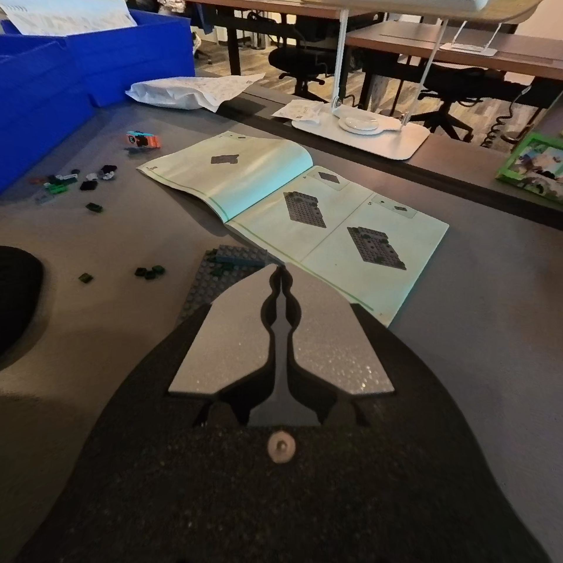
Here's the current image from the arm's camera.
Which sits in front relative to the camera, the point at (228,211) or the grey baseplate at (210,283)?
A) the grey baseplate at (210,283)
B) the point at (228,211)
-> A
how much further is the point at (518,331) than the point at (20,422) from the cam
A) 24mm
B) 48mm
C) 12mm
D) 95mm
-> B
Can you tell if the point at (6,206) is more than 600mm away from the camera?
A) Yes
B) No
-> B
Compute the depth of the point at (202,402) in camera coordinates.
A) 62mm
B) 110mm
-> A
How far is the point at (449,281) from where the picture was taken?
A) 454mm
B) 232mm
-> B
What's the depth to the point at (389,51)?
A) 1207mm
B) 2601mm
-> A
